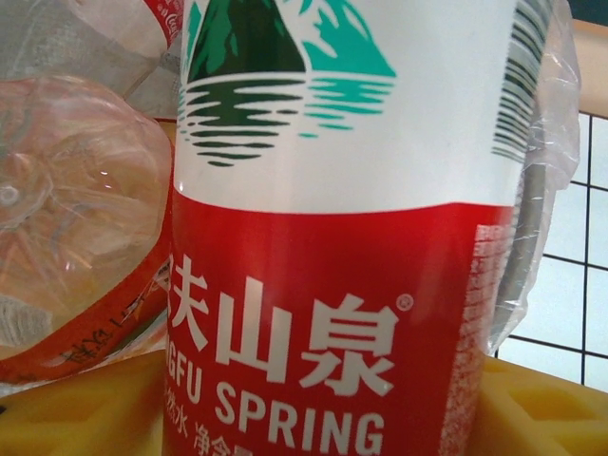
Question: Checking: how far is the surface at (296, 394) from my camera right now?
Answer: 0.058 m

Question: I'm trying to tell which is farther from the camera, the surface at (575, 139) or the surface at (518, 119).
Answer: the surface at (575, 139)

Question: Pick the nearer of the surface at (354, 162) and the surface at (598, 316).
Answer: the surface at (354, 162)

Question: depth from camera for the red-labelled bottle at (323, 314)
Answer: 0.057 m

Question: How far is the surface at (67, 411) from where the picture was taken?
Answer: 0.066 m

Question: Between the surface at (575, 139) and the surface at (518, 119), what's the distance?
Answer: 0.108 m

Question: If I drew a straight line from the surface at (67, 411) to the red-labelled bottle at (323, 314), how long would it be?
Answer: 0.050 m

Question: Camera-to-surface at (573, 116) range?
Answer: 0.144 m

